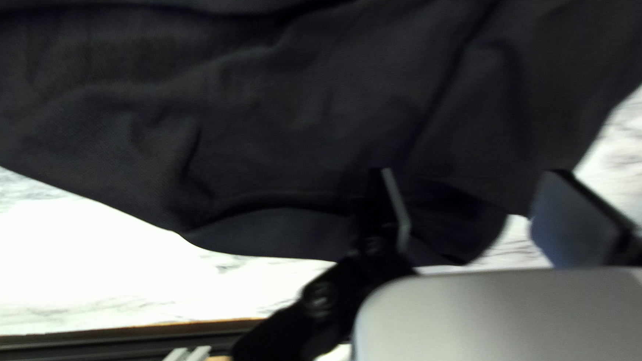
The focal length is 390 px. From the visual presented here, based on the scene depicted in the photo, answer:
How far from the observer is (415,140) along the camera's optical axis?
20.0 cm

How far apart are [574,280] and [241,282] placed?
0.229 metres

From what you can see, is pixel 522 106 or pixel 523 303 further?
pixel 522 106

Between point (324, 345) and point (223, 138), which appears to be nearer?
point (324, 345)

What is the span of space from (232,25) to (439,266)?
0.216 meters

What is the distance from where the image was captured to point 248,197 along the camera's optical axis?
0.192m

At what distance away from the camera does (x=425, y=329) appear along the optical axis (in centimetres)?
6.8

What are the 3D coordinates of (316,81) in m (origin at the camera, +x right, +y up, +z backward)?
(-0.002, 0.042, -0.163)

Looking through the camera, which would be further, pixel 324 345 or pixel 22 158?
pixel 22 158

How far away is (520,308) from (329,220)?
6.6 centimetres

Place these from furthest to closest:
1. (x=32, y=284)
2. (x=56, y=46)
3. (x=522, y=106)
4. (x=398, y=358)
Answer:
(x=32, y=284) → (x=522, y=106) → (x=56, y=46) → (x=398, y=358)

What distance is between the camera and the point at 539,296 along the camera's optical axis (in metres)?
0.073

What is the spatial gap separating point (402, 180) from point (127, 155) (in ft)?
0.463

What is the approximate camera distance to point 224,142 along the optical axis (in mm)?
165

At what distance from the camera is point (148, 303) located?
10.29 inches

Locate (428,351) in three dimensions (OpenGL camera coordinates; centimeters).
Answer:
(1.8, -2.8, -6.5)

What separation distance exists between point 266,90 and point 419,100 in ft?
0.239

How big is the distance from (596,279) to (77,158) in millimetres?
163

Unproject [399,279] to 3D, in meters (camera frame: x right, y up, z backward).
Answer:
(0.016, -0.020, -0.078)

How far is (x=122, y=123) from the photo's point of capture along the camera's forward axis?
0.470ft

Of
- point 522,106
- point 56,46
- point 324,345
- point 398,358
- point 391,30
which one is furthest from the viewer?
point 522,106

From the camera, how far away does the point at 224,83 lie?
0.477ft

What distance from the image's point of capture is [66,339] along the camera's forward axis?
26.5cm
